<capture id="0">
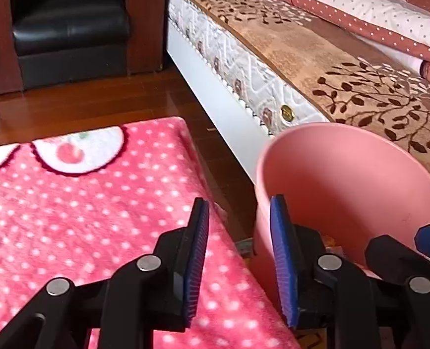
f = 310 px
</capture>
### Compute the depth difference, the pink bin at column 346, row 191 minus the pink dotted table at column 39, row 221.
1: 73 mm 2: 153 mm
2: 153 mm

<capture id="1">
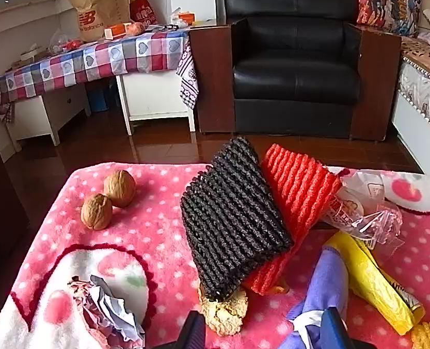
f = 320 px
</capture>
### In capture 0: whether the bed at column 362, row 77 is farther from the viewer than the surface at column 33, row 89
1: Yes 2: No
2: No

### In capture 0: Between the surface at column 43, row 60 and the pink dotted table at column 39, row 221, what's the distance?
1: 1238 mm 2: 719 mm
1: 1238 mm

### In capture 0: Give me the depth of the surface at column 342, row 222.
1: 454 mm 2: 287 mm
1: 454 mm

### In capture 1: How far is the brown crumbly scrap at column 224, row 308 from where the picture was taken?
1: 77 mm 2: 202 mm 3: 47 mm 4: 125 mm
2: 202 mm

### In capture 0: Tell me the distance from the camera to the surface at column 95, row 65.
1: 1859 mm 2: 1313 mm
2: 1313 mm

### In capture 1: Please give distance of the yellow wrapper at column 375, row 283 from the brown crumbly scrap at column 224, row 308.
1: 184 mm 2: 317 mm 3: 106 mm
3: 106 mm

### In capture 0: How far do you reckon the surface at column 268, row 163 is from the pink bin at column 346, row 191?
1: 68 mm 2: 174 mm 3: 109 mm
2: 174 mm

